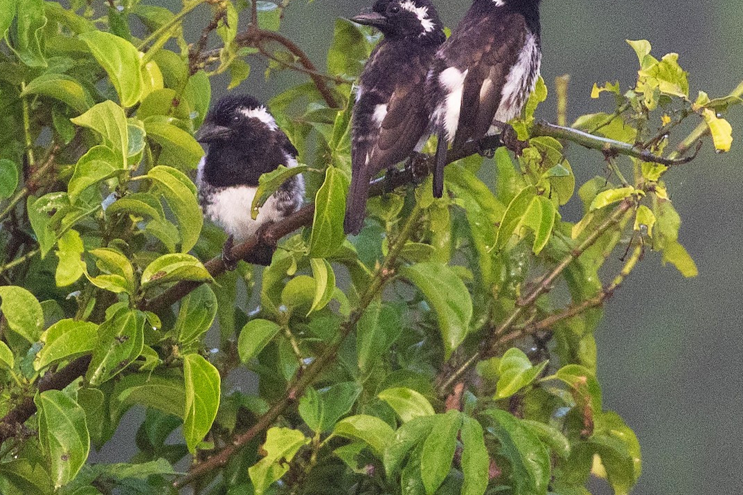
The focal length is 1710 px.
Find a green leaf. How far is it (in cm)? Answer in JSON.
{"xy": [199, 399], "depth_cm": 92.3}
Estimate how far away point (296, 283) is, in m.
1.07
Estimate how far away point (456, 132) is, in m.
1.08
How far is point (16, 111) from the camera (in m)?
1.08
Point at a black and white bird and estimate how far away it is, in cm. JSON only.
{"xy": [391, 91], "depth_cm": 116.4}
